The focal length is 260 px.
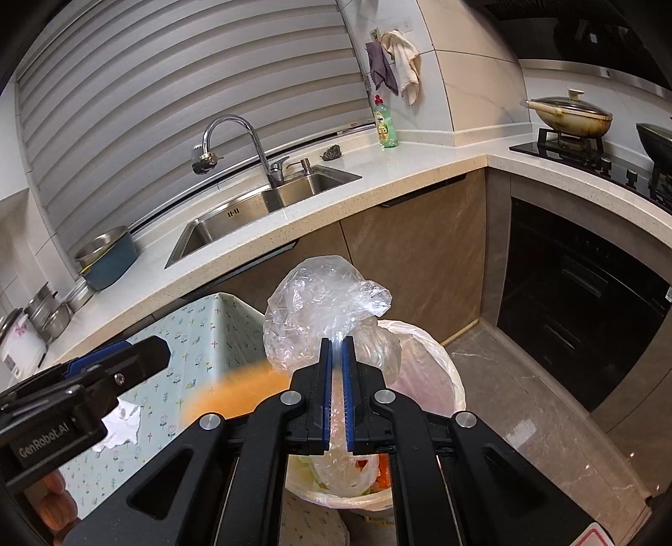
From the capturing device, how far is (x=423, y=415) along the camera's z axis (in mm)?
70

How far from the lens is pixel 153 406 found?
299 millimetres

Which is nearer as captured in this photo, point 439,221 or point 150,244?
point 439,221

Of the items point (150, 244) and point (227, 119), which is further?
point (150, 244)

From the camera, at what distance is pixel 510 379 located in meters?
0.82

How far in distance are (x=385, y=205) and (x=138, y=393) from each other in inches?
25.73

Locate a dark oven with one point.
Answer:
(580, 311)

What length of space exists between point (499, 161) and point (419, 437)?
78.2 centimetres

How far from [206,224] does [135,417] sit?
30.44 inches

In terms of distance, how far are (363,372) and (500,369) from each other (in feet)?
3.50

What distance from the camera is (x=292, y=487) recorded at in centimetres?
20.1

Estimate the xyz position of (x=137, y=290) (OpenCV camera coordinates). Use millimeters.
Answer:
(-513, 21, 525)

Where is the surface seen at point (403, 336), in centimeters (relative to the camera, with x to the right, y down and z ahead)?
(8.7, 7.2, 33.3)

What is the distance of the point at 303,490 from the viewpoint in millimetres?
197

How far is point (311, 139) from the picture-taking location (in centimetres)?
101.1

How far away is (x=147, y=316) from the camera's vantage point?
496mm

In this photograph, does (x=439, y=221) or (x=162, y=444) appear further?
(x=439, y=221)

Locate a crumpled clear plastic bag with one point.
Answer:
(319, 303)

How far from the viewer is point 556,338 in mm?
636
